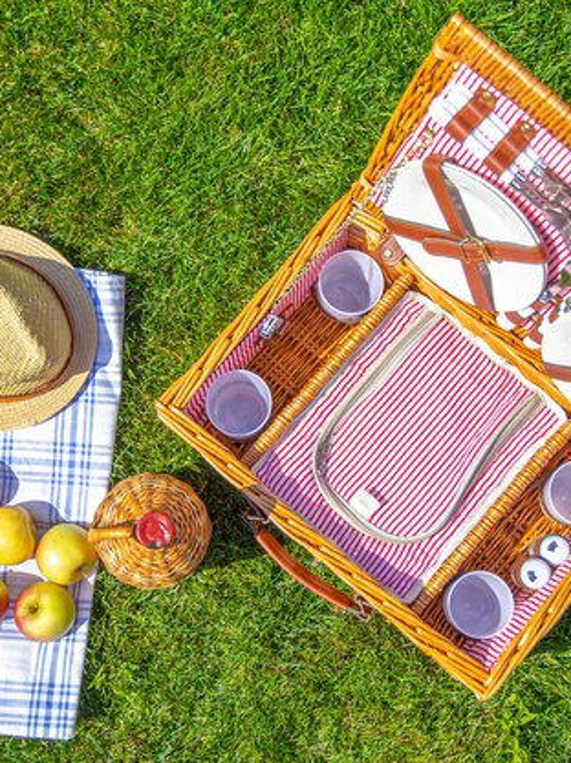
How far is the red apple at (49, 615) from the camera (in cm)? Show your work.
Endpoints: (13, 611), (77, 611)
Physical size ≈ 20.3 cm
Apparent size = 77 - 13 = 64 px
Focal length ≈ 830 px
Distance from the camera = focal length × physical size / apparent size = 830 × 20.3 / 64 = 263.3 cm
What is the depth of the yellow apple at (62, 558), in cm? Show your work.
Endpoints: (66, 523), (66, 586)
Physical size ≈ 20.4 cm
Apparent size = 586 - 523 = 63 px
Distance from the camera = focal length × physical size / apparent size = 830 × 20.4 / 63 = 268.8 cm
